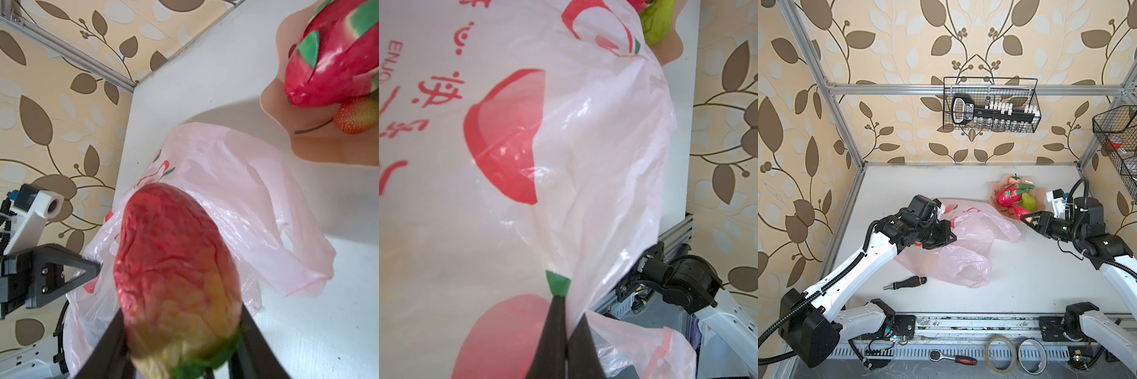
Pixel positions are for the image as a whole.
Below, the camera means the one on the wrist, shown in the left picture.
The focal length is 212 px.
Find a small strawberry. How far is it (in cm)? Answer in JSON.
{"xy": [358, 114], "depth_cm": 21.0}
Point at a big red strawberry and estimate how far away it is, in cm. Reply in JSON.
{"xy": [174, 262], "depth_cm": 7.1}
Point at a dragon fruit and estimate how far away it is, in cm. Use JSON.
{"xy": [348, 62], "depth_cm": 19.5}
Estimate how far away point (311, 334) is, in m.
0.247
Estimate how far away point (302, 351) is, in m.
0.250
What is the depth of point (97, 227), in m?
0.815
